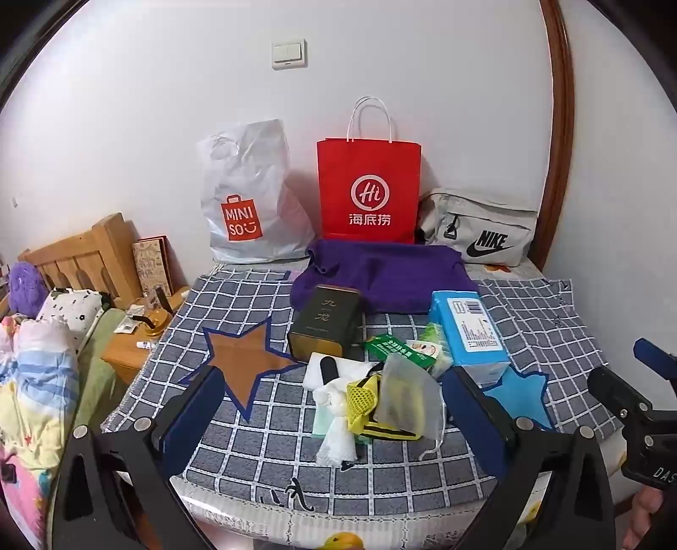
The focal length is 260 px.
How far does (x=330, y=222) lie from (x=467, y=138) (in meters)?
0.45

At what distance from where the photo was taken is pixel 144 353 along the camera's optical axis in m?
0.58

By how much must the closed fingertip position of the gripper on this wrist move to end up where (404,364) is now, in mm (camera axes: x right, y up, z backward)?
(85, -50, -167)

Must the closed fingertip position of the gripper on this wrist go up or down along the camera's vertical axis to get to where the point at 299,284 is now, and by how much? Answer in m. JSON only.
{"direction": "up", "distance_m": 0.051}

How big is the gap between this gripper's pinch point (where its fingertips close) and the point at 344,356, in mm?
231

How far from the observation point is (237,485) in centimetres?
22.1

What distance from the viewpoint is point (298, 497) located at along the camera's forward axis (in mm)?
216

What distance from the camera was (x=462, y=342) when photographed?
0.33 m

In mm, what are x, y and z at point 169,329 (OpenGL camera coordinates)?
(-304, -65, -410)

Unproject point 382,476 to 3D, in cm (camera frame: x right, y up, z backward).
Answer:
(5.4, -20.7, -23.9)

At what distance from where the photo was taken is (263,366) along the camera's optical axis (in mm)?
369

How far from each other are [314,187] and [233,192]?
0.828 feet

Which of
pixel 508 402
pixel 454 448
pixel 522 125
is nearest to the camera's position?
pixel 454 448

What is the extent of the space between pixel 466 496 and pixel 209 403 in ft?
0.97

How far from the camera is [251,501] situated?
0.683 ft

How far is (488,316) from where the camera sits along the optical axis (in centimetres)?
36.5

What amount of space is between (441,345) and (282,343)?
0.795ft

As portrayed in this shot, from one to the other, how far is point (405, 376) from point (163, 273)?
846 mm

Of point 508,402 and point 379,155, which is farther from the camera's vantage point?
point 379,155

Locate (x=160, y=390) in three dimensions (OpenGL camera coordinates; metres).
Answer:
(-0.265, -0.147, -0.312)

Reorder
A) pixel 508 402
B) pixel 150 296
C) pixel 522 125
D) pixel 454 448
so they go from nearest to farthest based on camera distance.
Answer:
pixel 454 448, pixel 508 402, pixel 522 125, pixel 150 296

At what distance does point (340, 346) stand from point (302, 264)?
0.31 metres

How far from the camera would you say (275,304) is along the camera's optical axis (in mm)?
484

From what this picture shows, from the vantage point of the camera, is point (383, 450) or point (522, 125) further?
point (522, 125)

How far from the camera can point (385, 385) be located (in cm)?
27.1

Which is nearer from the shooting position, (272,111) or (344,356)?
(344,356)

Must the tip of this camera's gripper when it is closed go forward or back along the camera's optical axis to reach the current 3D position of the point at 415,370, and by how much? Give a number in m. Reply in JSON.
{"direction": "forward", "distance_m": 0.168}
